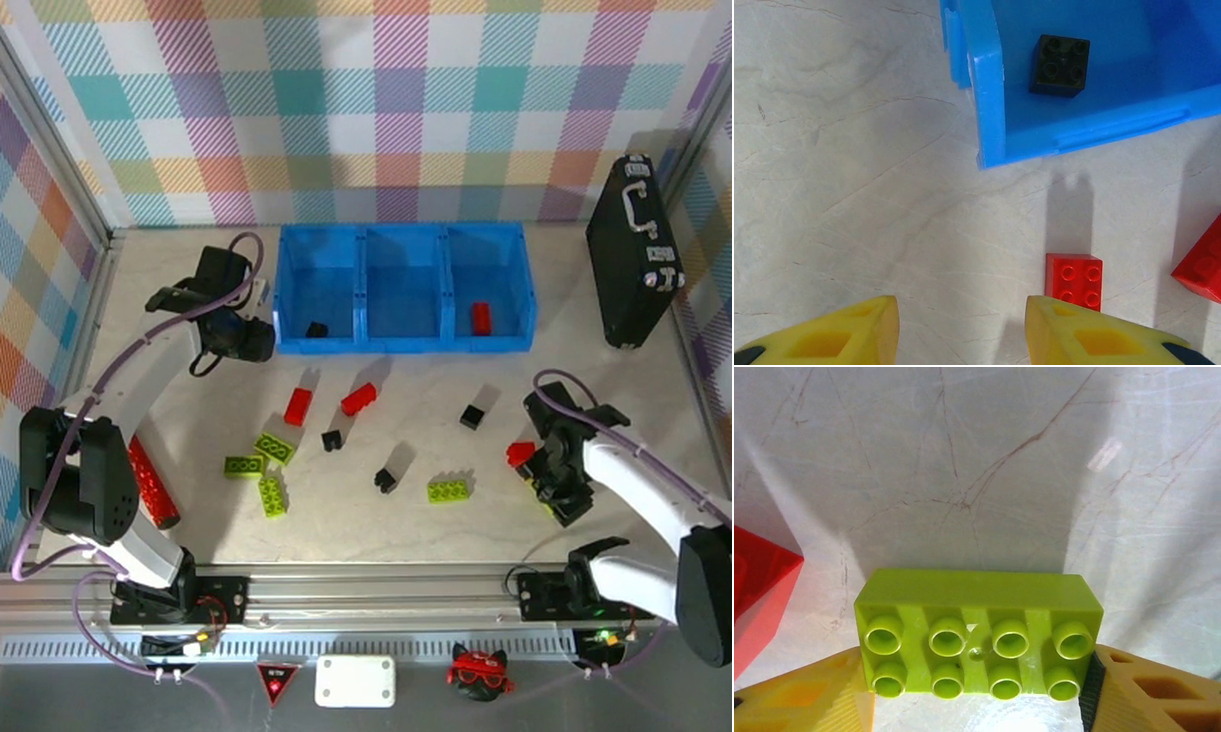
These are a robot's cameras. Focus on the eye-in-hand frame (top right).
**Work out how far the gripper fingertips are from the black brick located at column 1059, row 66. (in meters)**
Roughly 0.170 metres

**Need depth of the square red brick located at column 1074, row 281 from the camera. (in meters)**
Roughly 0.199 metres

**Where does the square red brick located at column 1074, row 281 sit laterally compared with the fingertips? (in meters)**
Right: 0.072 metres

